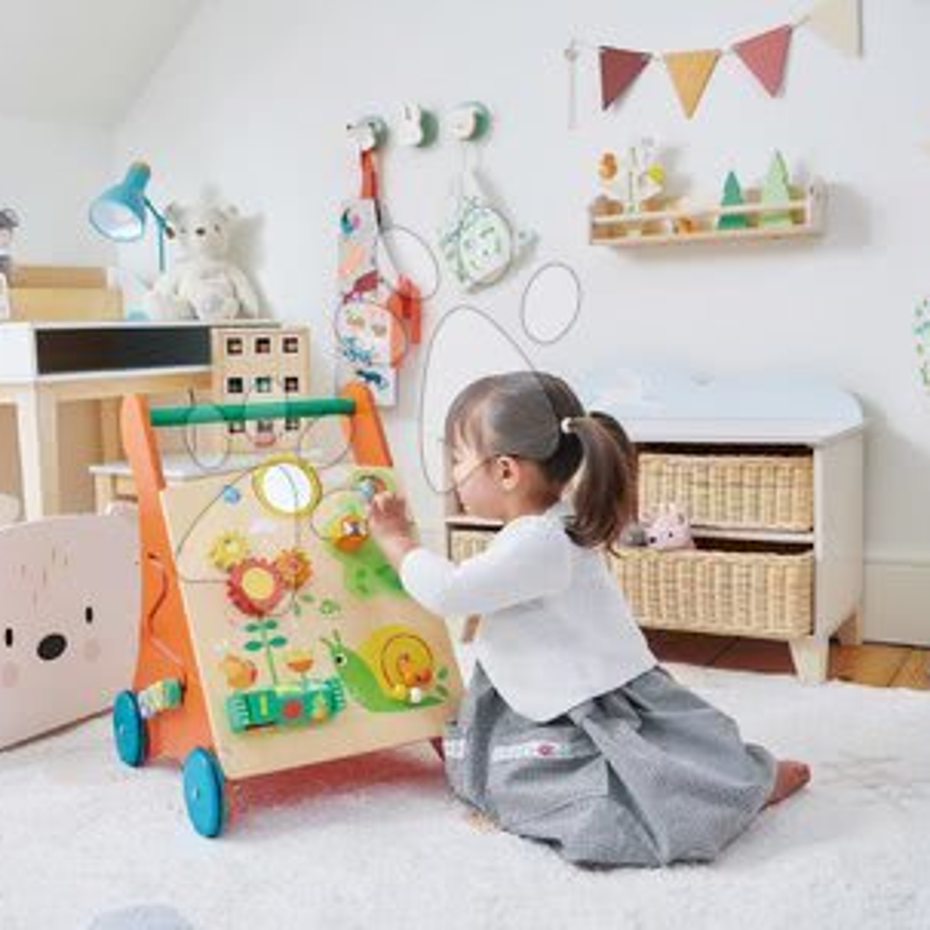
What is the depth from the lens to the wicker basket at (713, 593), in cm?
220.1
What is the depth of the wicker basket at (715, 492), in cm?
222.1
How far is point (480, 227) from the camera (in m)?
2.752
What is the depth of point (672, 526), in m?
2.256
